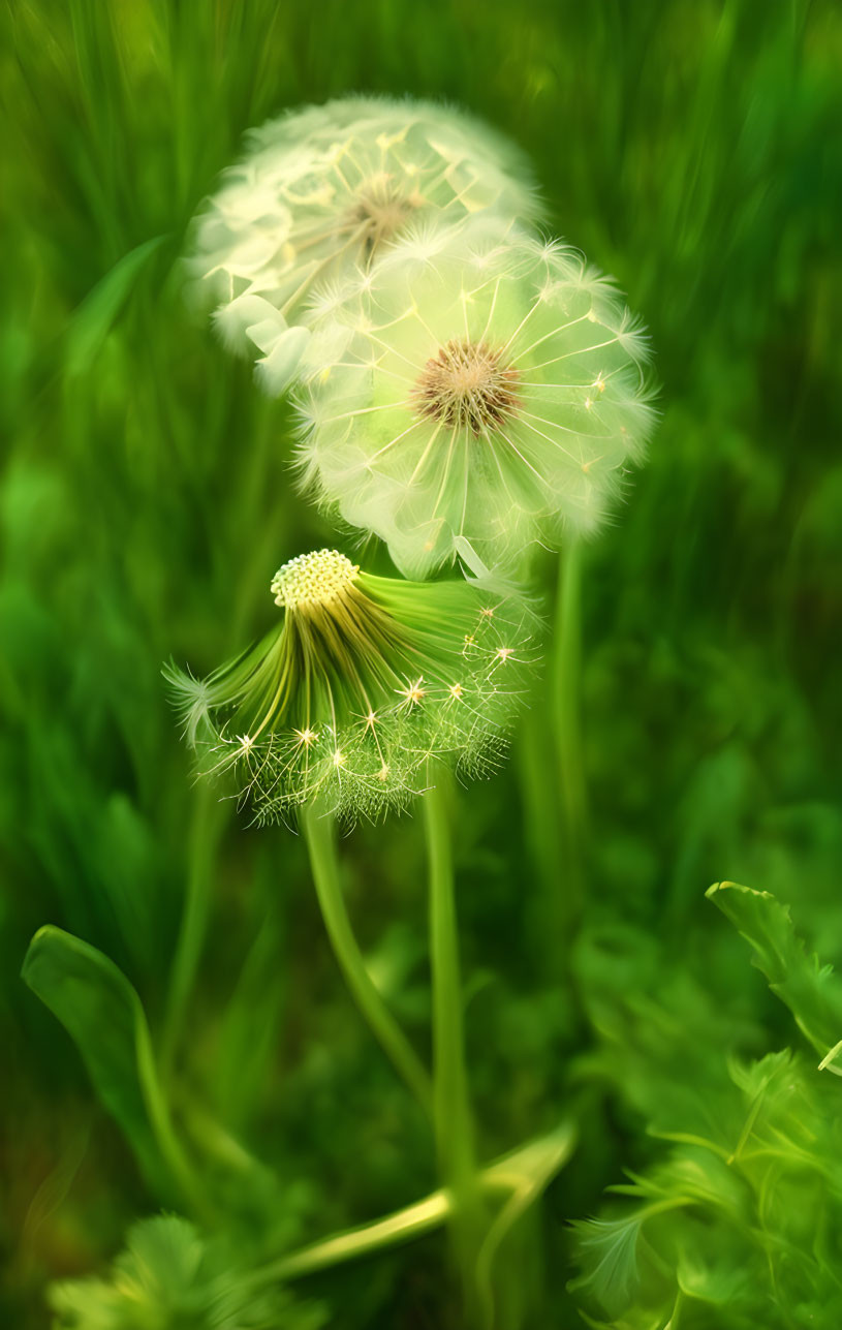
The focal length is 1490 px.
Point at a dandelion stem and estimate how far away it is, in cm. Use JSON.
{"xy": [451, 1042], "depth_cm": 20.9}
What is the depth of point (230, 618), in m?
0.23
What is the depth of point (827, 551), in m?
0.23
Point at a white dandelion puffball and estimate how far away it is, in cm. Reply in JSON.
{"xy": [472, 397], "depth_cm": 17.7}
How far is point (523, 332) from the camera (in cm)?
18.1
